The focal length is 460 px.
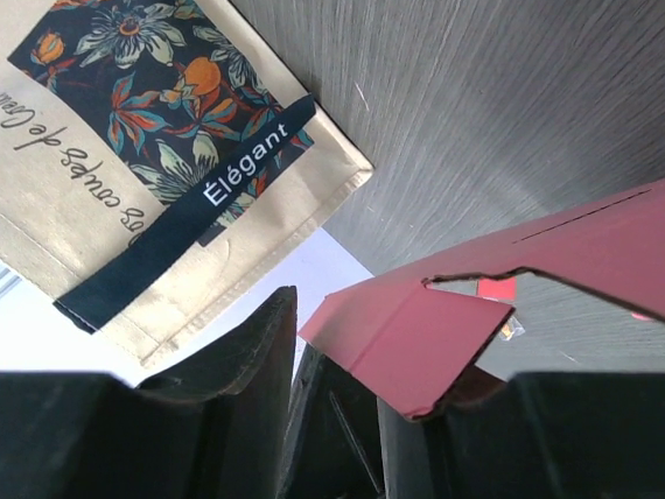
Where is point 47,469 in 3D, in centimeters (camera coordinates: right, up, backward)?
(-1.9, -1.5, -3.1)

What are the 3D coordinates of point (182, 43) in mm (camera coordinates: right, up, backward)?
(-114, 157, -348)

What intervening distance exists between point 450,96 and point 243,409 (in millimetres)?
231

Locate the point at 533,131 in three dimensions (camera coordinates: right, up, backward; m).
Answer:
(0.102, 0.060, -0.228)

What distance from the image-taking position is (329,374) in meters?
0.199

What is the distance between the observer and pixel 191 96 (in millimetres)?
351

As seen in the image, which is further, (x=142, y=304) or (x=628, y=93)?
(x=142, y=304)

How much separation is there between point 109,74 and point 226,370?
0.318m

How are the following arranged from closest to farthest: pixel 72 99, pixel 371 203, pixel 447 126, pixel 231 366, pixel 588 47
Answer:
1. pixel 231 366
2. pixel 588 47
3. pixel 447 126
4. pixel 72 99
5. pixel 371 203

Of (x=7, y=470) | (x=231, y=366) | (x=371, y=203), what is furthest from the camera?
(x=371, y=203)

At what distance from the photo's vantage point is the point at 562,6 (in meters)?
0.168

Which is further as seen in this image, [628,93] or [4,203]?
[4,203]

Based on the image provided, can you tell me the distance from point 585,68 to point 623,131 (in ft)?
0.107

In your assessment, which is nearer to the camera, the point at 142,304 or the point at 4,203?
the point at 4,203

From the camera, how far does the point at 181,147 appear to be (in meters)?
0.348

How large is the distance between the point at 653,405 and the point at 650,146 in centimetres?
19.3

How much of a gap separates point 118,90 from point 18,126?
0.069 m

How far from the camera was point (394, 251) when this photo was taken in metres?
0.550

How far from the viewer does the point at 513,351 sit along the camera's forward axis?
19.49 inches

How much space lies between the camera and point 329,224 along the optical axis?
2.254 ft

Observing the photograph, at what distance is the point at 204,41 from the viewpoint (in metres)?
0.360

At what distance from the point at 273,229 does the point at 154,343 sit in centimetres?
13.5

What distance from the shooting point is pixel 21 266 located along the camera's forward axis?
12.23 inches
